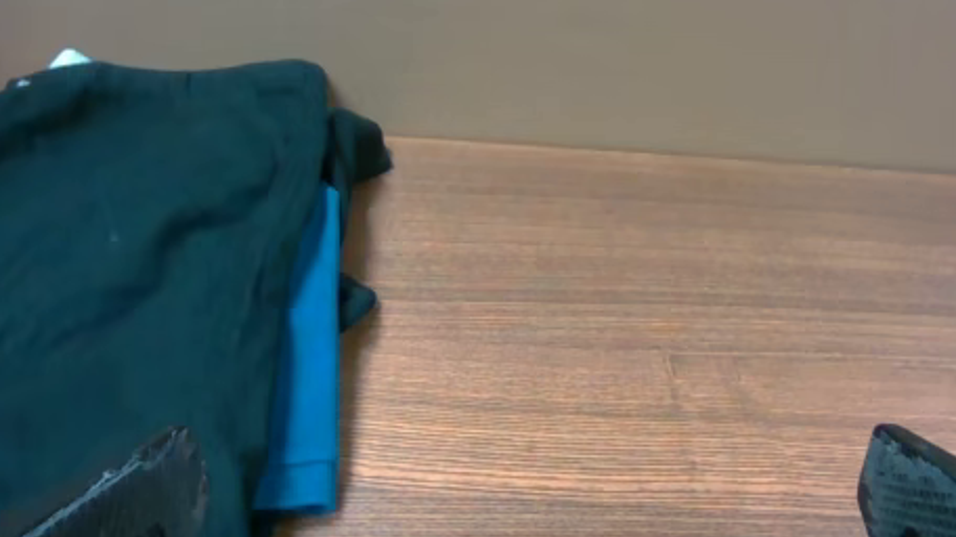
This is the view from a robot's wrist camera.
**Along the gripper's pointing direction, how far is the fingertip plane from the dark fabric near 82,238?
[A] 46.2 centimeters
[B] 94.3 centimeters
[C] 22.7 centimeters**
C

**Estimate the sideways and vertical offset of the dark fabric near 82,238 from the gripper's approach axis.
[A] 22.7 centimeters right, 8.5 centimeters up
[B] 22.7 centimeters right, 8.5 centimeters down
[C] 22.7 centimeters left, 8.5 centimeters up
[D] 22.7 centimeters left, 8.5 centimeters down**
D

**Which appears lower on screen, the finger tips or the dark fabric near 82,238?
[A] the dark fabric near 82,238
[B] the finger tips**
B

